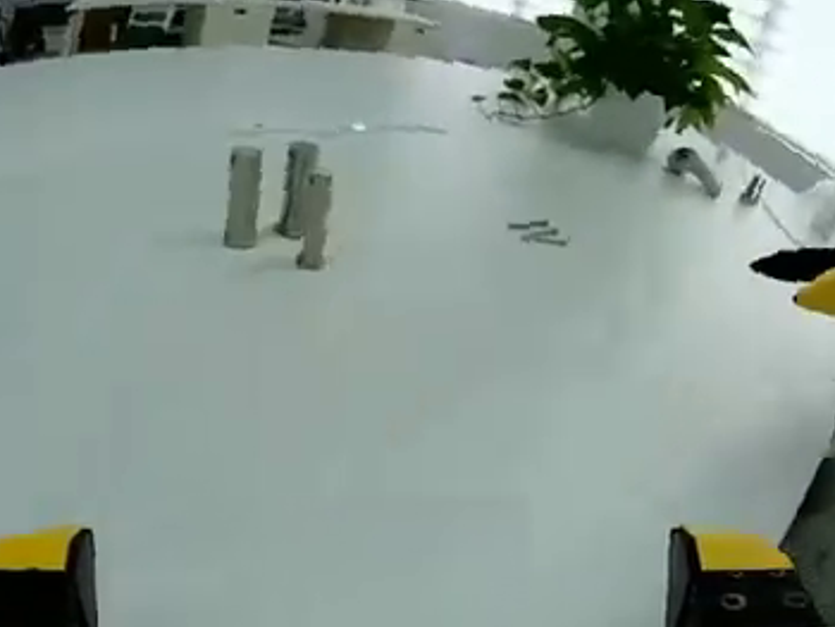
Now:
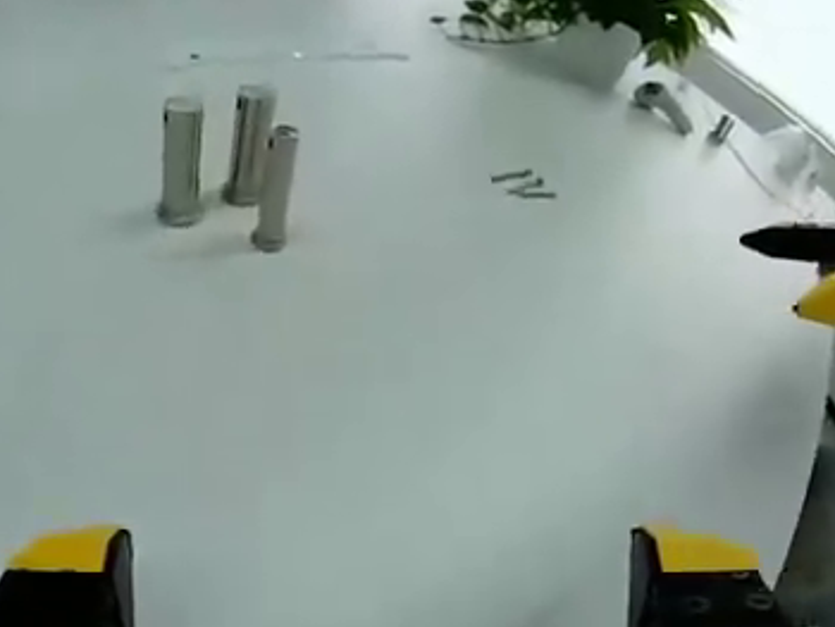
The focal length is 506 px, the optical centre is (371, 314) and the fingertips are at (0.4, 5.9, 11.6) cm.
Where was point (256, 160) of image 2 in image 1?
[302, 200]
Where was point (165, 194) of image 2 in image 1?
[228, 224]
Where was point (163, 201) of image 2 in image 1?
[226, 230]
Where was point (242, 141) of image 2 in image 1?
[292, 185]
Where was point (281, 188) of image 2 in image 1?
[318, 220]
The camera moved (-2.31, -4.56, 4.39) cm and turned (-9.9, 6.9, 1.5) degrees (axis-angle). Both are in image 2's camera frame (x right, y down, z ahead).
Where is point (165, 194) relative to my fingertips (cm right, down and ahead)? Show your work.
In image 1: (228, 224)
Lens distortion: noticeable, but triangulation still works here
Without the rotation = (228, 224) rotated by (9.9, -6.9, -1.5) degrees = (147, 129)
Disparity in y = 129 - 194 = -65 px
Pixels from centre = 129 - 314 = -185 px
Depth = (focal length × move down - pixels from centre × move ahead) / disparity = (506 × (-4.56) - (-185) × 4.39) / (-65) = (-2307.36 - (-812.15)) / (-65) = -1495.21 / (-65) = 23.0 cm
Right of the camera ≈ -10.2 cm
Down from the camera ≈ -6.0 cm
From the fingertips = (right, down, depth) - fingertips = (-10.2, -6.0, 23.0) - (0.4, 5.9, 11.6) = (-10.6, -11.9, 11.4) cm
Is that point where the fingertips would close? no
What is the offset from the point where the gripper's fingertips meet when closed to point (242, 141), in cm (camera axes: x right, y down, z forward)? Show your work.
In image 1: (292, 185)
Lens distortion: too large to triangulate
Estimated depth ≈ 24.8 cm
Right of the camera ≈ -6.8 cm
Down from the camera ≈ -9.1 cm
From the fingertips = (right, down, depth) - fingertips = (-6.8, -9.1, 24.8) - (0.4, 5.9, 11.6) = (-7.2, -15.0, 13.2) cm
Is that point where the fingertips would close? no
